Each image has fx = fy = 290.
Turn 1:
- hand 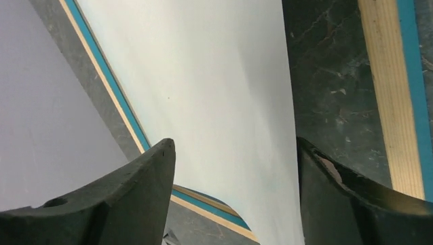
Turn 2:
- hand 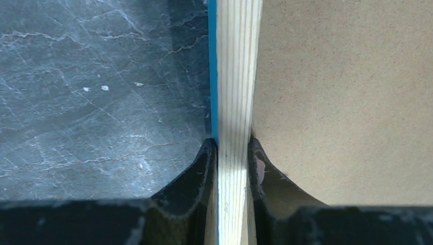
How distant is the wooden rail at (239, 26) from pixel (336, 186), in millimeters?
145

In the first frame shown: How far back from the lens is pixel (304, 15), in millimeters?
150

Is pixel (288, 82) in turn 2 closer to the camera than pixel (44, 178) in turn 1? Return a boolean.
true

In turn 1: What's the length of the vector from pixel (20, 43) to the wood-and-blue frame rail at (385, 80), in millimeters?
594

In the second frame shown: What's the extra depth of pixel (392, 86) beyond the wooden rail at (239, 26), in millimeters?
40

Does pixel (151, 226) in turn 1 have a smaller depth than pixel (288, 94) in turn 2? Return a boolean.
true

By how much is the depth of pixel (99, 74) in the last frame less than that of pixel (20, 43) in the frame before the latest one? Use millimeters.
411

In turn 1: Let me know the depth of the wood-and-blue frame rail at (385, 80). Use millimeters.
137

